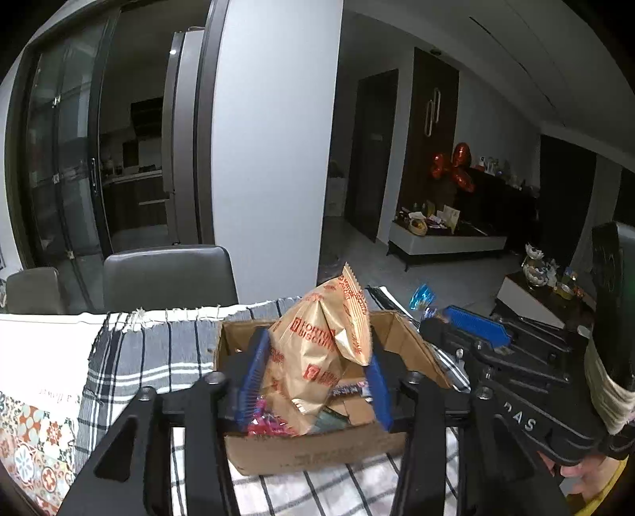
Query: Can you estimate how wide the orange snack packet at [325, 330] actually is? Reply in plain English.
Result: Edge to edge, the orange snack packet at [325, 330] spans 4.0 cm.
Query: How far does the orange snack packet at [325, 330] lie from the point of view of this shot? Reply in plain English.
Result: The orange snack packet at [325, 330] has a depth from the camera of 10.5 cm.
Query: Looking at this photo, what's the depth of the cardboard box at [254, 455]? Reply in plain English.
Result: The cardboard box at [254, 455] lies at roughly 17.0 cm from the camera.
